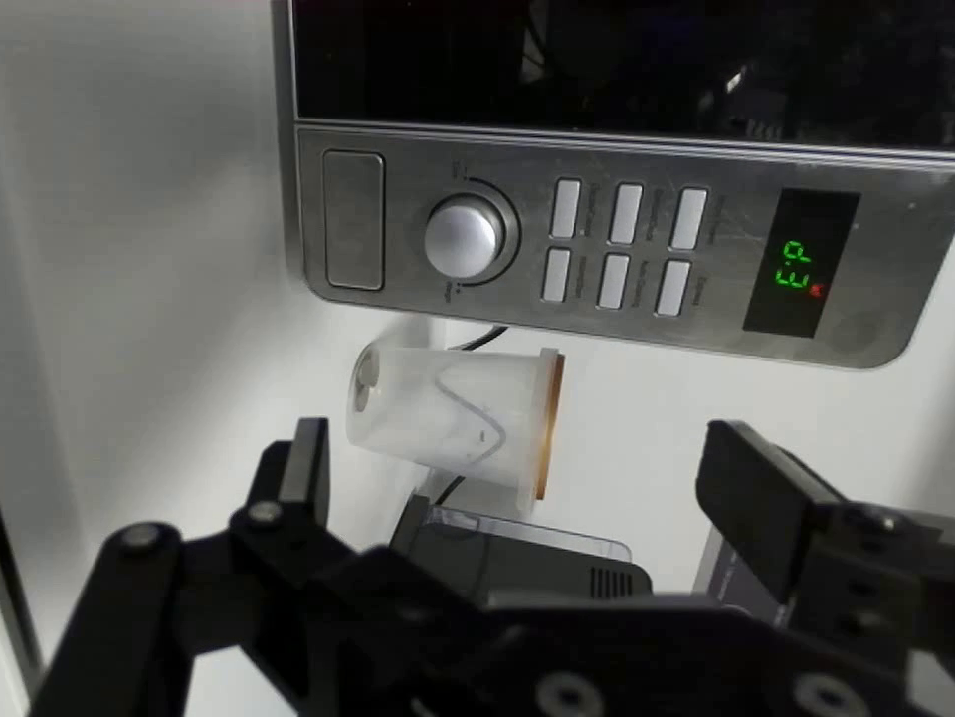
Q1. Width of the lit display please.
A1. My estimate is 2.4 cm.

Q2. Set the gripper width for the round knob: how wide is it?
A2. Close to 3.1 cm.

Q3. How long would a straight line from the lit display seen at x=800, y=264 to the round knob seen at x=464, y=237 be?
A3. I'd say 11.6 cm.

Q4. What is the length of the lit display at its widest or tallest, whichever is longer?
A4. Best guess, 5.1 cm.

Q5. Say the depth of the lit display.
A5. I'd say 25.1 cm.

